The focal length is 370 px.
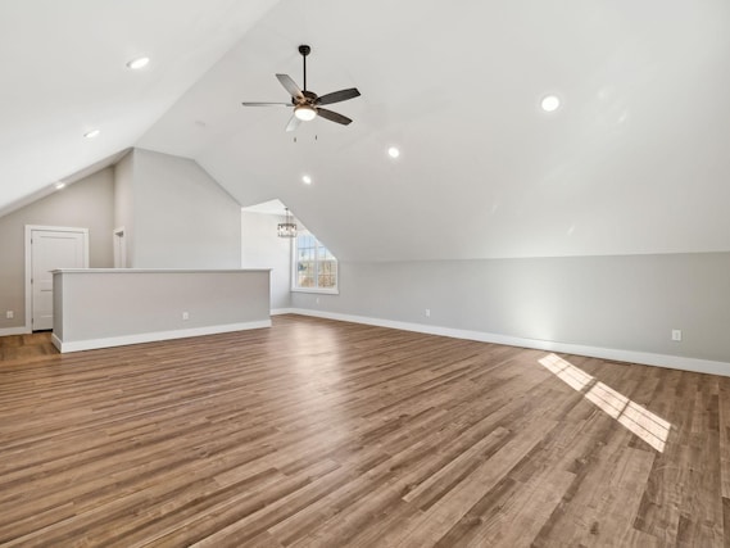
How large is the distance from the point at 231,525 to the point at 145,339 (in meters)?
4.87

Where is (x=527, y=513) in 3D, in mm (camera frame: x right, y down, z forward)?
(775, 1143, 1781)

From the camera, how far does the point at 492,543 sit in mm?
1578

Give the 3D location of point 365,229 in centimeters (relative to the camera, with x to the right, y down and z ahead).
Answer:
(-1, -83, 681)

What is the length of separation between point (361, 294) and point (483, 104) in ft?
16.2

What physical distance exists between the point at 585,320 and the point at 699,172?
2193mm

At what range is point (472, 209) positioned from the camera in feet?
17.1

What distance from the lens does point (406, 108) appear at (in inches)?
168

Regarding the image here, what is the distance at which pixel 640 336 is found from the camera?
185 inches

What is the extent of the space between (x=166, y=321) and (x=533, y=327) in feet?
18.7

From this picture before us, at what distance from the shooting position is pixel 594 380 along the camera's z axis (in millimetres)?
3947

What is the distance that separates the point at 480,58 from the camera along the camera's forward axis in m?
3.48

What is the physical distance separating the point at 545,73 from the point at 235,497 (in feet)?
13.1

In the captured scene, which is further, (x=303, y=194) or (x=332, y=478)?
(x=303, y=194)

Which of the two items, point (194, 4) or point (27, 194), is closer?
point (194, 4)

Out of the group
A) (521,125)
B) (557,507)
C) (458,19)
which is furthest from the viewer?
(521,125)

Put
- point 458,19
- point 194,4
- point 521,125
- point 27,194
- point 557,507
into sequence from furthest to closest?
point 27,194 > point 521,125 > point 458,19 > point 194,4 > point 557,507

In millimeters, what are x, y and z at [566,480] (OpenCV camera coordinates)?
(1112, 1142, 2070)

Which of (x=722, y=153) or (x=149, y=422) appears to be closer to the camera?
(x=149, y=422)

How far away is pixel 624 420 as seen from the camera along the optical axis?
115 inches

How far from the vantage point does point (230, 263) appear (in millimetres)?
8310

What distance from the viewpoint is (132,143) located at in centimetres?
638

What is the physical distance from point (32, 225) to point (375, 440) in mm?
7826
